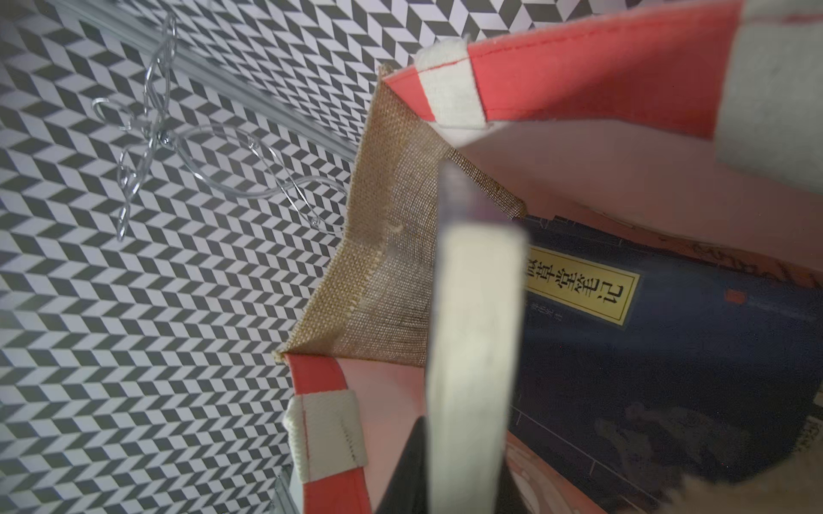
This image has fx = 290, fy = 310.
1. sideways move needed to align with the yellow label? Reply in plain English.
The horizontal offset in the image from the tool tip to the yellow label is 105 millimetres right.
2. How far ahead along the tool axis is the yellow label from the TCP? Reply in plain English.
The forward distance from the fingertips along the gripper's pointing direction to the yellow label is 101 millimetres.
